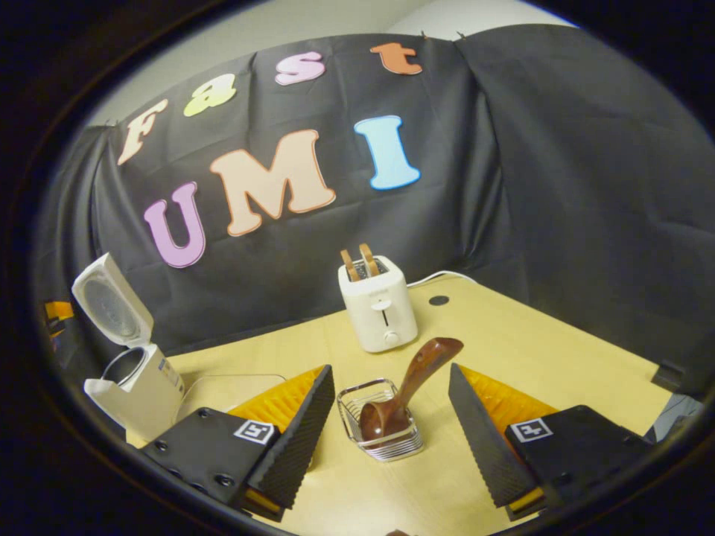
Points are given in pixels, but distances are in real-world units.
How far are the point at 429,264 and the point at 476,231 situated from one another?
22.3 centimetres

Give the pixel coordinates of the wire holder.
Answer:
(399, 449)

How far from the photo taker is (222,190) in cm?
63.9

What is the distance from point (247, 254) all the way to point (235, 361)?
372mm

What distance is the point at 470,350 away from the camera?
372mm

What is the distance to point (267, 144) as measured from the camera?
0.639m

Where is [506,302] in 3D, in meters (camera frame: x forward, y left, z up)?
(0.479, -0.350, -0.093)

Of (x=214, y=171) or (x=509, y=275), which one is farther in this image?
(x=509, y=275)

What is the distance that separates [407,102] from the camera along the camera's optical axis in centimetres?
66.1

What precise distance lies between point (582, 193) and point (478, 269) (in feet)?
1.673

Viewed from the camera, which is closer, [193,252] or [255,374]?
[255,374]

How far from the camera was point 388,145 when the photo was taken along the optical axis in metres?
0.694

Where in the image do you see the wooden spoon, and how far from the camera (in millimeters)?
(405, 391), 186 millimeters

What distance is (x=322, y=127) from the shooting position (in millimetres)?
662

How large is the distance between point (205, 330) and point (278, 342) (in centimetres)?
37.5

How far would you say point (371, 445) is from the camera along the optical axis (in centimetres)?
17.9

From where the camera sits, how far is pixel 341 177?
710mm

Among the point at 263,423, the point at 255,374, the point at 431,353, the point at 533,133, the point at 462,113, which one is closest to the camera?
the point at 263,423

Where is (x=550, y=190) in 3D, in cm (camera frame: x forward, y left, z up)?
(57.0, -64.0, 31.7)
